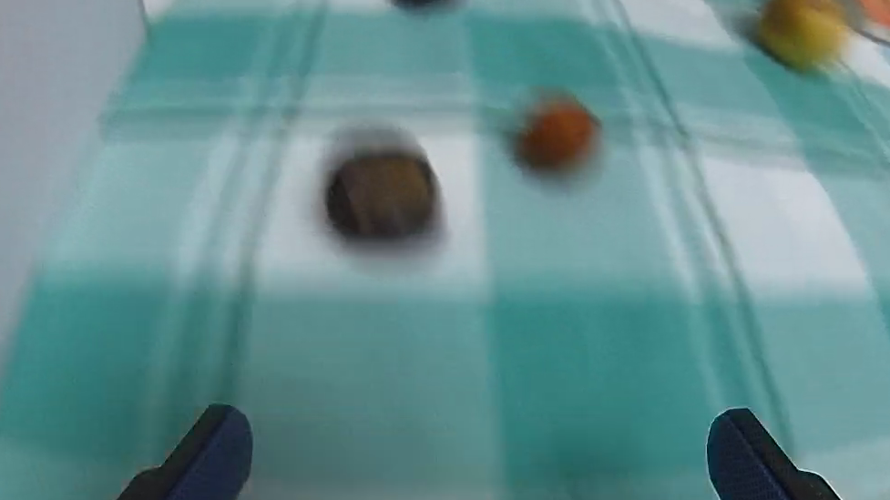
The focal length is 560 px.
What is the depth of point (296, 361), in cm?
16.0
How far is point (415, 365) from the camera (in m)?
0.164
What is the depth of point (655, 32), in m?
0.302
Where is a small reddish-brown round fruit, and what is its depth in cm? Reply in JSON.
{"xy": [558, 135], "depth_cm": 20.2}
